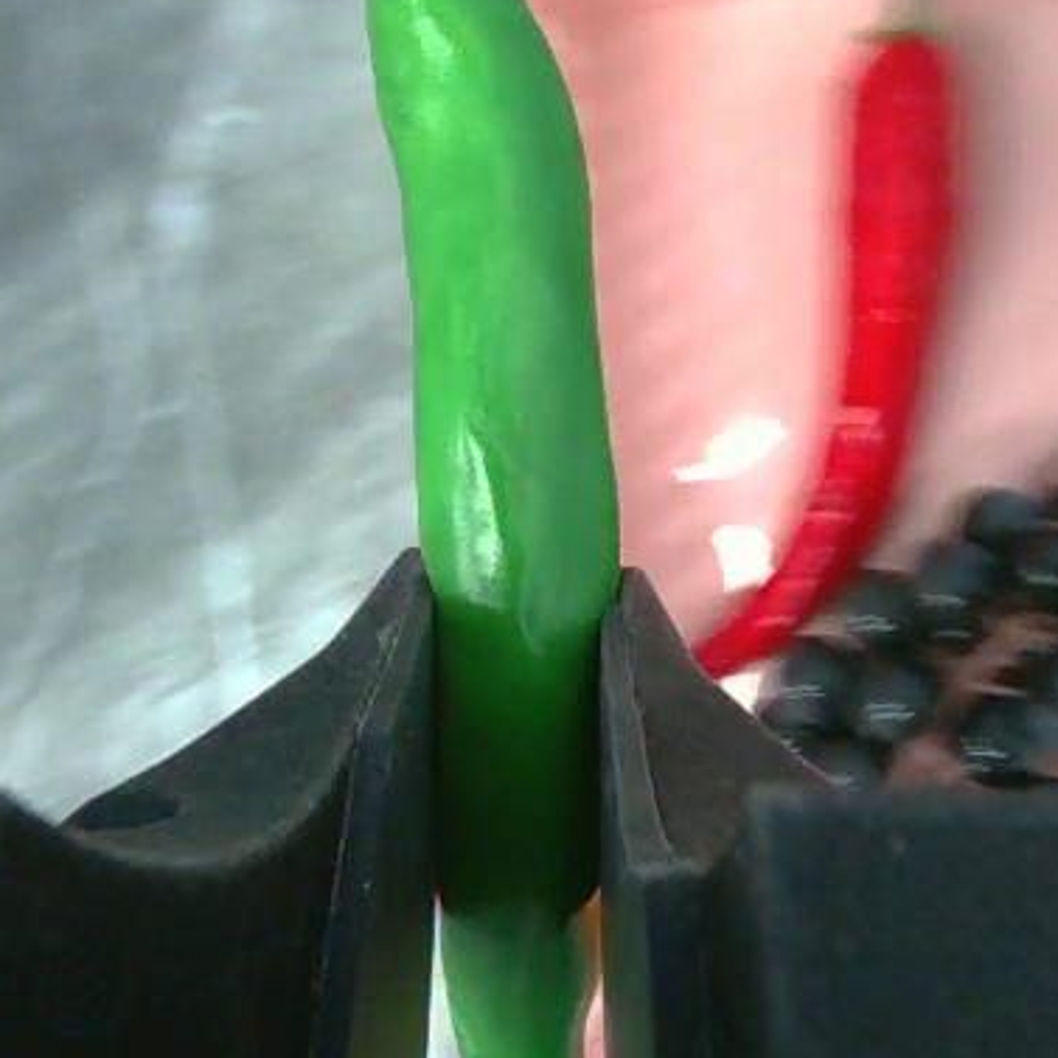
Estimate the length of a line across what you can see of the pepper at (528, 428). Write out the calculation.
True size ≈ 1.9 cm
Edge pixels: (417, 437), (604, 422)
Size in the image = sqrt((604 - 417)^2 + (437 - 422)^2) = 188 px
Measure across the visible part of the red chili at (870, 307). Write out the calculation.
True size ≈ 13.5 cm
Edge pixels: (776, 648), (943, 45)
Size in the image = sqrt((943 - 776)^2 + (648 - 45)^2) = 626 px
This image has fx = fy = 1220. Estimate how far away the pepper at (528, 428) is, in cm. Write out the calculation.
Distance from the camera = focal length * true size / size in the image = 1220 * 1.9 / 188 = 12.3 cm
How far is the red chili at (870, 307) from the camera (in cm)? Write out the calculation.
Distance from the camera = focal length * true size / size in the image = 1220 * 13.5 / 626 = 26.3 cm
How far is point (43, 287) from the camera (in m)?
0.359
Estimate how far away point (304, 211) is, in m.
0.332
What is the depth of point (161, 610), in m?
0.343
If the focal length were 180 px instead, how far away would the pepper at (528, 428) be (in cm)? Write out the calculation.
Distance from the camera = focal length * true size / size in the image = 180 * 1.9 / 188 = 1.8 cm
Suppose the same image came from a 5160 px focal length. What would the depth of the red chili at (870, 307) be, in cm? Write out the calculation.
Distance from the camera = focal length * true size / size in the image = 5160 * 13.5 / 626 = 111.3 cm
